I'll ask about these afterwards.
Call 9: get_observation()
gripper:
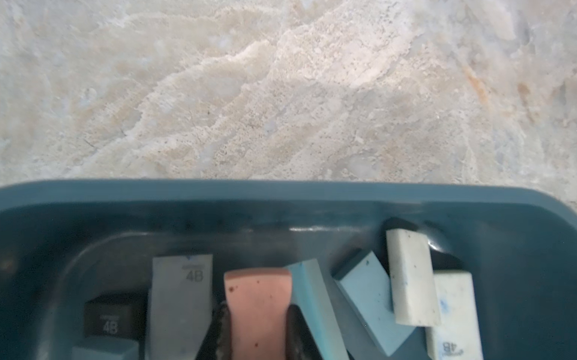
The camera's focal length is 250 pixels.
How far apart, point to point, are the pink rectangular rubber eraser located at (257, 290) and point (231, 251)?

About 0.039 m

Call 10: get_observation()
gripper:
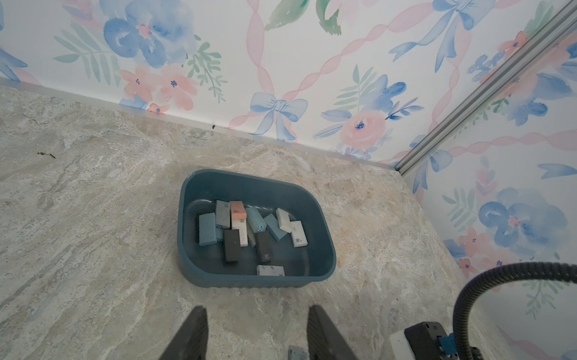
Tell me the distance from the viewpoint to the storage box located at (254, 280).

About 0.318 m

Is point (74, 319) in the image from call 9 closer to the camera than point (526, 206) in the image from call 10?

Yes

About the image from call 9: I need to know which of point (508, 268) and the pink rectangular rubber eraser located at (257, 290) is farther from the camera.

Point (508, 268)

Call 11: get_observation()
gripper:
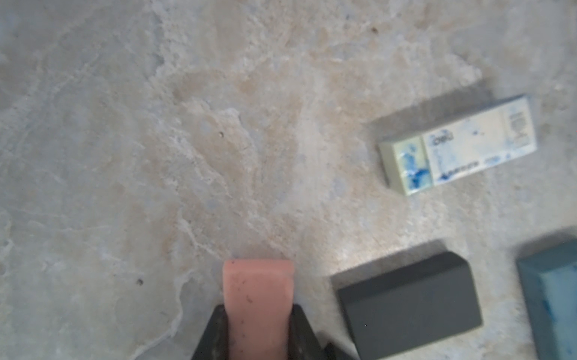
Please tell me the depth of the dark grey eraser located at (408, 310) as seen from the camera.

About 0.094 m

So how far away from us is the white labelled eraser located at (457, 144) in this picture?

About 0.084 m

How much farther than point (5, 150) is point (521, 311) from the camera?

About 0.033 m

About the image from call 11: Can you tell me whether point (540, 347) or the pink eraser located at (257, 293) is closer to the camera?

The pink eraser located at (257, 293)

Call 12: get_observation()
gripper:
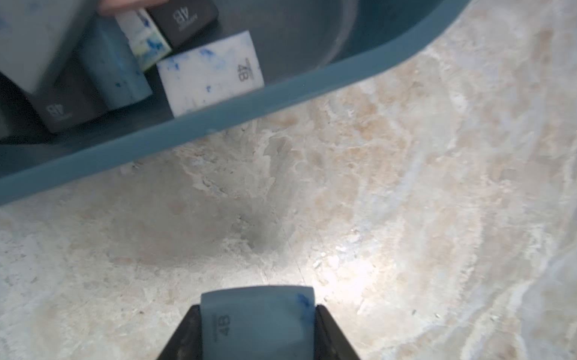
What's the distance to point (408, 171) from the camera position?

About 0.141 m

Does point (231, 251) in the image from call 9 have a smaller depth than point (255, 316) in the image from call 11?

No

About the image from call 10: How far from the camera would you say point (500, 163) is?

About 0.697 m

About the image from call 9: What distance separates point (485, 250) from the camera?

About 0.146 m

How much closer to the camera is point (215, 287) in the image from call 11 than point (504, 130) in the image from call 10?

0.601 m

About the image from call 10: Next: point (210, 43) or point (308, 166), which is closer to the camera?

Point (210, 43)

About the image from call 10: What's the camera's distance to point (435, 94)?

About 0.706 m

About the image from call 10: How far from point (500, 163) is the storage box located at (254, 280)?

About 0.700 m

